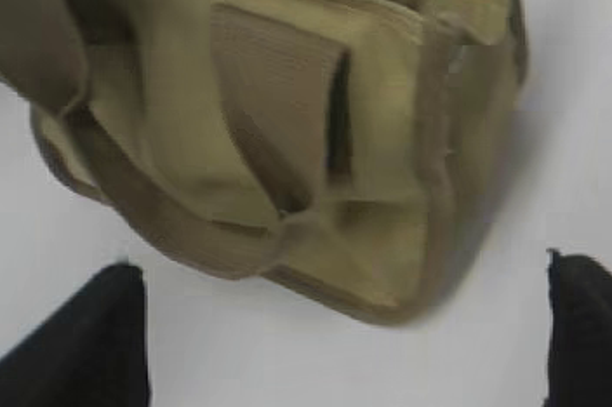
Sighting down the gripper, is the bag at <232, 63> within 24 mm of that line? nope
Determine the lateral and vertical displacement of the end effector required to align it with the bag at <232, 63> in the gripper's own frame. left by 38 mm / down by 25 mm
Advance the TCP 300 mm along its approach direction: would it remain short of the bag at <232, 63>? nope
